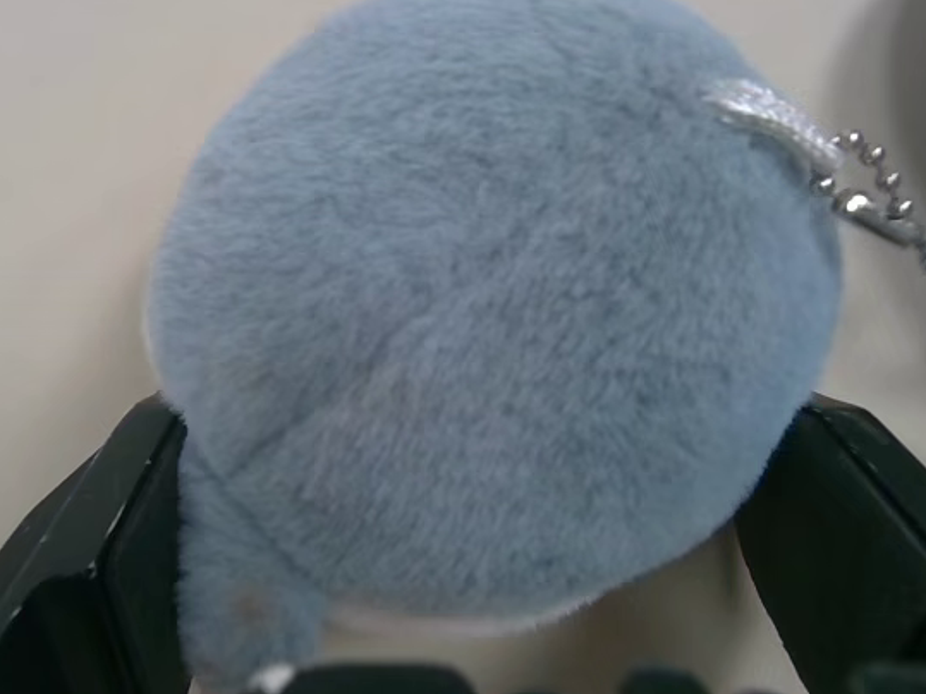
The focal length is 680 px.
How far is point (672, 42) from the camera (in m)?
0.071
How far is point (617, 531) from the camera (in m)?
0.067
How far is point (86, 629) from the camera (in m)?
0.062
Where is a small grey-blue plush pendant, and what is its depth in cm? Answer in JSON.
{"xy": [476, 303], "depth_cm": 6.5}
